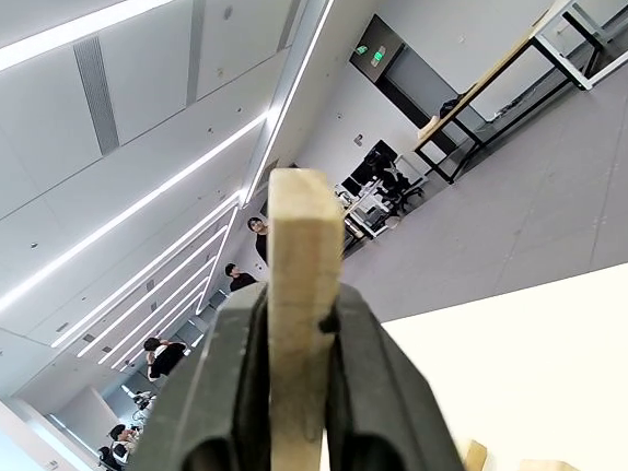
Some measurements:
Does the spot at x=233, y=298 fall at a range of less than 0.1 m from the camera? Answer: yep
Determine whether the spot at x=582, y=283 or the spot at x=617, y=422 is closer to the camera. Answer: spot at x=617, y=422
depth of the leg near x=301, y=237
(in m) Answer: 0.064
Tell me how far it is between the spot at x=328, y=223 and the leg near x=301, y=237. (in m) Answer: 0.006
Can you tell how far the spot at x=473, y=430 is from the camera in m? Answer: 0.354
